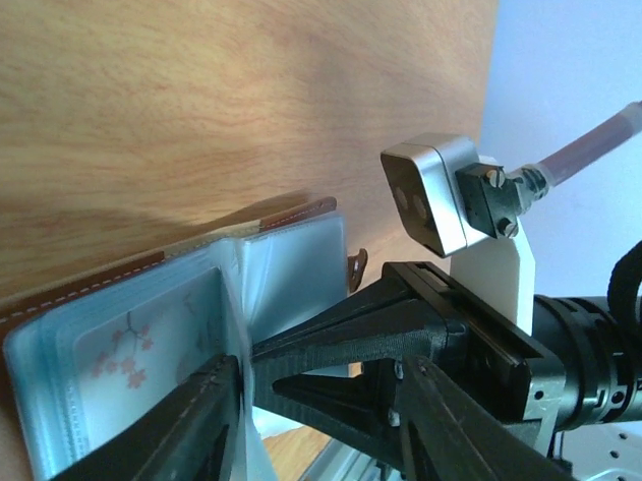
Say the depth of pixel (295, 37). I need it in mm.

163 millimetres

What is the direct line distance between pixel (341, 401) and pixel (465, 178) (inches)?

3.9 inches

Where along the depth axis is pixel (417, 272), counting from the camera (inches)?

7.3 inches

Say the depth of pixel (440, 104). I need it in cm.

37.8 centimetres

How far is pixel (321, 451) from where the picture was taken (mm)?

263 millimetres

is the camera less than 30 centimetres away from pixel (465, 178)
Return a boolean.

true

